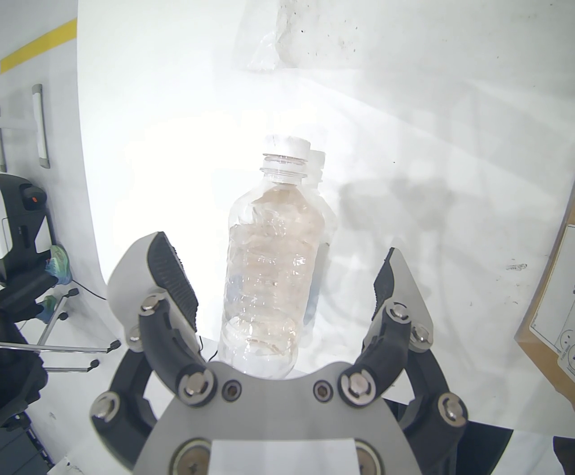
For the log: distance between the crumpled plastic bag near (292, 36) and the white table near (426, 112)? -> about 0.108 meters
What distance separates the crumpled plastic bag near (292, 36) from the camera? -> about 0.146 meters
Estimate the camera's range to the white table near (426, 112). -> about 0.134 meters
I need the actual distance from point (493, 416) to point (324, 97), not the on-screen one. -> about 0.306 meters
Could you check which is nearer to the camera, point (407, 163) or point (81, 116)? -> point (407, 163)
Estimate how far from the lens point (253, 174) is. -> about 0.183 meters
How far does the camera sit from point (493, 416)? -> about 0.168 meters
How much distance separates the camera from point (487, 169)? -> about 0.131 meters
